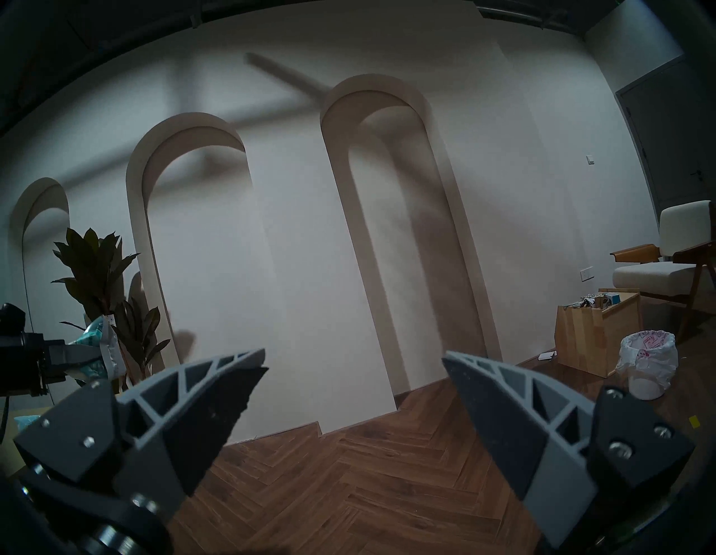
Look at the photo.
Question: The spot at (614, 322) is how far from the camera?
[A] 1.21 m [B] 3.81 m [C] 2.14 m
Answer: A

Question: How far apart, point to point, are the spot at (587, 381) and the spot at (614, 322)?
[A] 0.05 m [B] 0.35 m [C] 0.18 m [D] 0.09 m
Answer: B

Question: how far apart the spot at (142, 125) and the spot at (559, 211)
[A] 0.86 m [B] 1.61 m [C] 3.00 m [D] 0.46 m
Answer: C

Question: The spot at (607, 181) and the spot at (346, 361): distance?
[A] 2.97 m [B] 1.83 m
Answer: A

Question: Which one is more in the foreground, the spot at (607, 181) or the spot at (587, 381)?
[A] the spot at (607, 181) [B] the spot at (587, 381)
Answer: B

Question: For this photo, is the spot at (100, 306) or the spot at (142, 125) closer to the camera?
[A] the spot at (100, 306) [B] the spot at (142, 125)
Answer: A

